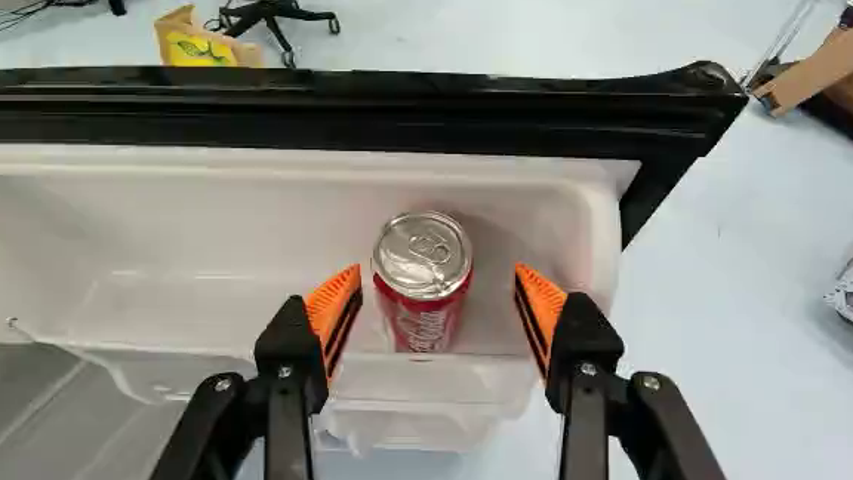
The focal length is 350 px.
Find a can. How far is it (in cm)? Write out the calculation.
Location: (422, 258)
Endpoints: (375, 282), (470, 282)
Size in the image = 470 - 375 = 95 px
True size ≈ 4.8 cm
Distance = focal length * true size / size in the image = 350 * 4.8 / 95 = 17.7 cm
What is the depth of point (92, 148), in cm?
18.0
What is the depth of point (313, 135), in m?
0.172
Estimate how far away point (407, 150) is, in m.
0.175
